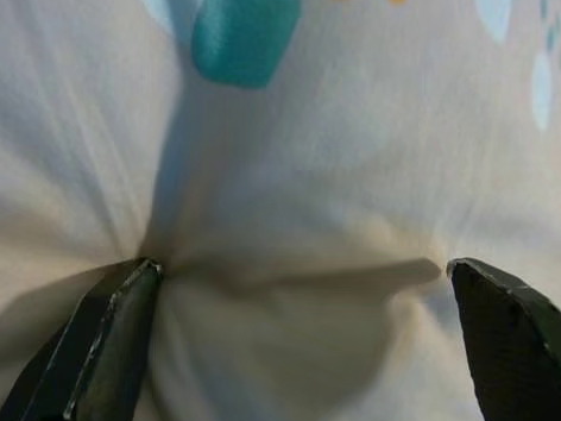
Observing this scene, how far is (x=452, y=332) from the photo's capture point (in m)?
0.115

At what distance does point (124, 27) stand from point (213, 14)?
1.7 centimetres

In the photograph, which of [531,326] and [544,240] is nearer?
[531,326]

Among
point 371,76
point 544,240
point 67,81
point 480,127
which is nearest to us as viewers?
point 67,81

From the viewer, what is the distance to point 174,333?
3.96 inches

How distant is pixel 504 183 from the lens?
13.0 centimetres

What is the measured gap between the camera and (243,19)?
9.1 cm

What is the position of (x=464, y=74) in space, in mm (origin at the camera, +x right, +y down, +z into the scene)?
(44, -32, 118)

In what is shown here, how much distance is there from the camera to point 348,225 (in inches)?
4.07

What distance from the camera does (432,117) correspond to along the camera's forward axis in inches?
4.35

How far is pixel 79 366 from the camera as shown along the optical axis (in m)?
0.070

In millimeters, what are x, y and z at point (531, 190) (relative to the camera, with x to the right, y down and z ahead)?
(72, -5, 140)

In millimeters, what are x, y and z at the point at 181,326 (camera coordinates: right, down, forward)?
(-21, 25, 101)

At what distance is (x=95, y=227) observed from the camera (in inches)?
3.61

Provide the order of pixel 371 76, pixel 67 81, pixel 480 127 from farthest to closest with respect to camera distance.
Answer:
pixel 480 127
pixel 371 76
pixel 67 81

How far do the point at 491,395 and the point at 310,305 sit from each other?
1.54 inches

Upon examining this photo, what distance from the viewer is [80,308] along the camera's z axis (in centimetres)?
7.7

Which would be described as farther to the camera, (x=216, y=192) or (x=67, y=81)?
(x=216, y=192)

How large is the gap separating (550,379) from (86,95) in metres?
0.087

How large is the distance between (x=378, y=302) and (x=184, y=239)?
4.5 cm

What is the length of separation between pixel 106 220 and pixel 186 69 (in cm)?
3.2

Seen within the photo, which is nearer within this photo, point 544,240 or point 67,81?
point 67,81
